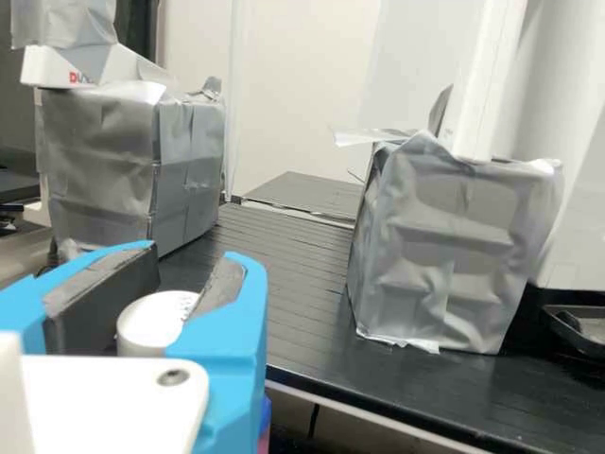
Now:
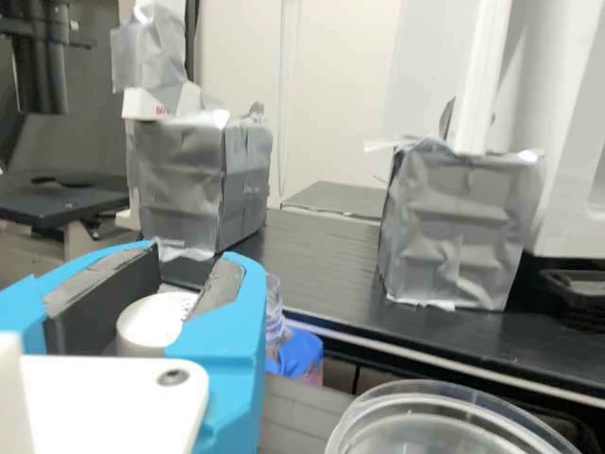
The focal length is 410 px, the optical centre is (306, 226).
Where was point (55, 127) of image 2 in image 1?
out of view
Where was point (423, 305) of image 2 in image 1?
[402, 345]
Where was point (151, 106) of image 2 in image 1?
[62, 70]
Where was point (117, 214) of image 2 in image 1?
[26, 206]
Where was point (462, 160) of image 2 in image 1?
[461, 167]
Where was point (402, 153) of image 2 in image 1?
[384, 153]
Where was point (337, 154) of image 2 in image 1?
[310, 142]
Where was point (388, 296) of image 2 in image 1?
[359, 331]
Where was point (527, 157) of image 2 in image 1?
[543, 167]
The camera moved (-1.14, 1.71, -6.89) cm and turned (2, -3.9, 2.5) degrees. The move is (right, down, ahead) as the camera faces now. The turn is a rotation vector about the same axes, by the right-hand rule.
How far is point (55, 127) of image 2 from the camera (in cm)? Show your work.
Match in image 1: out of view, so can't triangulate
Depth ≈ 110.3 cm
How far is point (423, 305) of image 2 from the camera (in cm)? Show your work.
Match in image 1: (402, 345)
Lens distortion: small
Corrected for the turn = (402, 345) rotated by (-2, 3.9, -2.5) degrees = (439, 358)
Shift in y = 358 − 305 = 53 px
Pixels from centre = 358 − 226 = 132 px
Depth = (focal length × move down − pixels from centre × move ahead) / shift = (410 × 1.71 − 132 × (-6.89)) / 53 = (701.1 − (-909.48)) / 53 = 1610.58 / 53 = 30.4 cm
